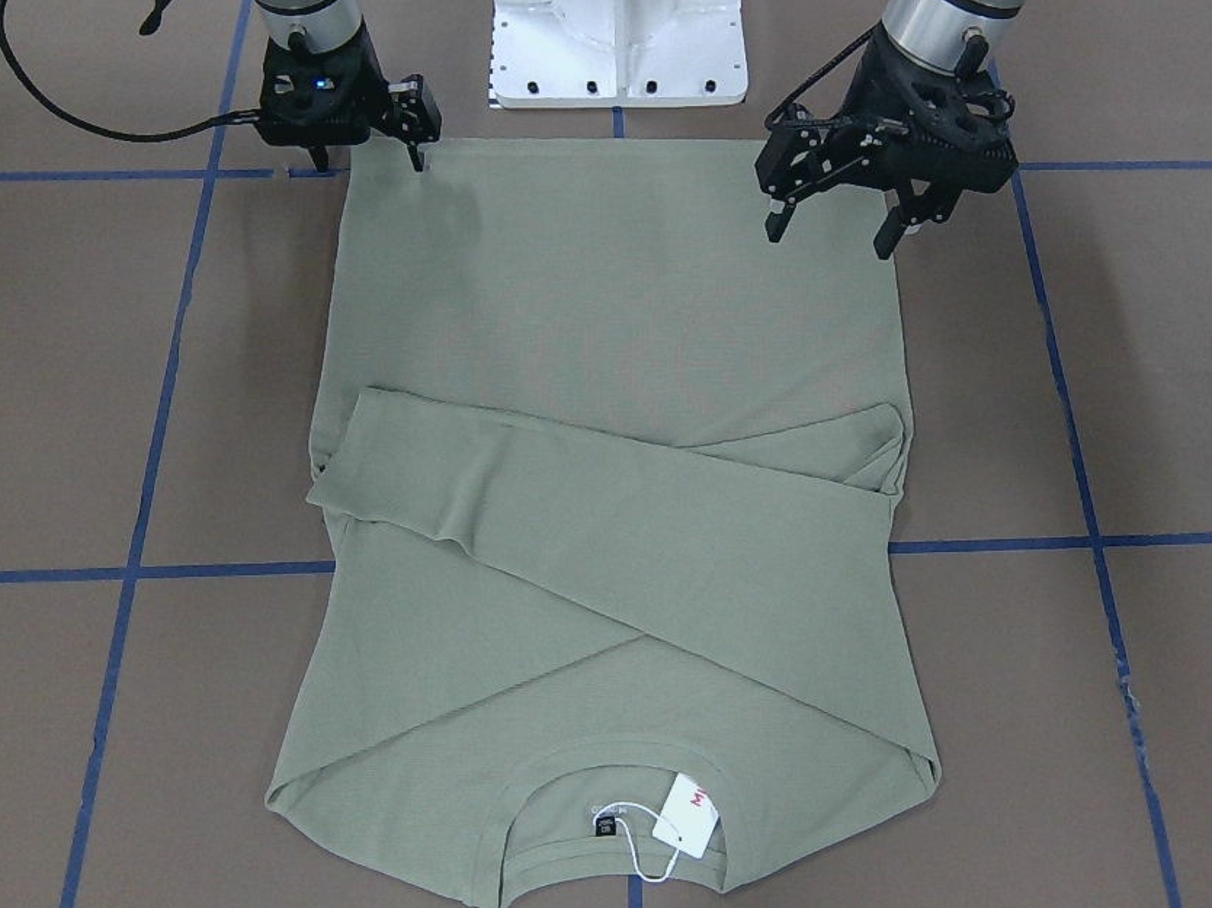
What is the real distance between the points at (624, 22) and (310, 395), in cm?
46.8
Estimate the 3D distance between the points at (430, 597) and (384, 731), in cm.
10.7
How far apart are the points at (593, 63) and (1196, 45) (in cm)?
66.9
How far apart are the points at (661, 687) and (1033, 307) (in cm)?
50.3
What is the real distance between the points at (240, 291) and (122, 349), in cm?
11.1
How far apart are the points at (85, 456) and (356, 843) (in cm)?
40.6
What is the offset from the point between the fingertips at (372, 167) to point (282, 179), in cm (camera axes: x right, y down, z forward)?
-8.7, 1.1, -0.1
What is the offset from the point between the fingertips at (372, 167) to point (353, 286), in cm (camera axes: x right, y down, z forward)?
-0.1, 12.2, -5.0
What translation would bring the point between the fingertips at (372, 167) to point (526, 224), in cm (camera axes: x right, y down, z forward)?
15.1, 5.7, -0.9
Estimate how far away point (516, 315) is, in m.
0.921
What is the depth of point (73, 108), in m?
1.004
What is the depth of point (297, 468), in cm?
85.1
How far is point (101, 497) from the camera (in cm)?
84.1
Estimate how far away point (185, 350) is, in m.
0.891
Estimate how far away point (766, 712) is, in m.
0.781
